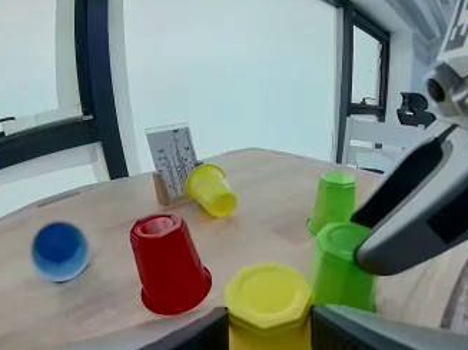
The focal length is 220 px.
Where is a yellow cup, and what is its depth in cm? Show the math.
Location: (208, 186)
Edge pixels: (200, 203), (225, 179)
Span in the image = √((225 - 200)² + (203 - 179)²) = 35 px
True span ≈ 5.4 cm
Depth = focal length · true span / span in the image = 220 · 5.4 / 35 = 33.9 cm
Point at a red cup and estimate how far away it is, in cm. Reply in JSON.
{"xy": [176, 280], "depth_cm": 17.1}
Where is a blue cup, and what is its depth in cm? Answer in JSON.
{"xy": [72, 245], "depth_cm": 22.1}
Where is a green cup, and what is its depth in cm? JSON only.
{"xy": [338, 283], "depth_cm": 12.9}
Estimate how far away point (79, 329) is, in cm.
14.6
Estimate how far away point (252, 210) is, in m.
0.354
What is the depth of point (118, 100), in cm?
72.4
